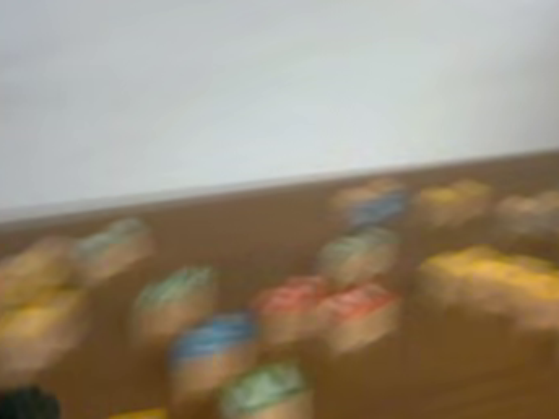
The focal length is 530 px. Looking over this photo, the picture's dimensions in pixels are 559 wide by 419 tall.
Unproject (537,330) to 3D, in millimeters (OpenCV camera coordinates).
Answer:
(205, 96, 402)

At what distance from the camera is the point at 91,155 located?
595 millimetres

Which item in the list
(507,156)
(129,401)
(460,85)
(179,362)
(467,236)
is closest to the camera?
(129,401)

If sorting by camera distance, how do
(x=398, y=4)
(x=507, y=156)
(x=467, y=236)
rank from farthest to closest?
(x=507, y=156) → (x=398, y=4) → (x=467, y=236)

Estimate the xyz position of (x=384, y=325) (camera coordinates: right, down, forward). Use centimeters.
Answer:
(8.3, 9.2, 41.1)

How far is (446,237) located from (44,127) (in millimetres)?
435

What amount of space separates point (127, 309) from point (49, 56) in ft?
0.902

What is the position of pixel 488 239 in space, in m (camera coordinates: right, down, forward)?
(0.219, 0.031, 0.538)

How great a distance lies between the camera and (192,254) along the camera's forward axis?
519 mm

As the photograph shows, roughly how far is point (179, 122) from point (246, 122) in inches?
3.03

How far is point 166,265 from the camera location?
50.1 centimetres

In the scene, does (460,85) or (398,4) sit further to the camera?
(460,85)

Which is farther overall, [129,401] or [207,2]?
[207,2]

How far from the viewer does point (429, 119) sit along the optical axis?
2.307 feet

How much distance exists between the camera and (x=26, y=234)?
22.13 inches

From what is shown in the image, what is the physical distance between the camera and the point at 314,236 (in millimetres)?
551

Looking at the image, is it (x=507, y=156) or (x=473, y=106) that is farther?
(x=507, y=156)

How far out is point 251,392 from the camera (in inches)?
12.27

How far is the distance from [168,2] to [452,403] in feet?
1.509

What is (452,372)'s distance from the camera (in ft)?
1.189

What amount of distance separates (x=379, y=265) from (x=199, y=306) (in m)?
0.170

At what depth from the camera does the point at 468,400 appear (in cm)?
33.8

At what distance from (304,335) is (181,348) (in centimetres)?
9.2
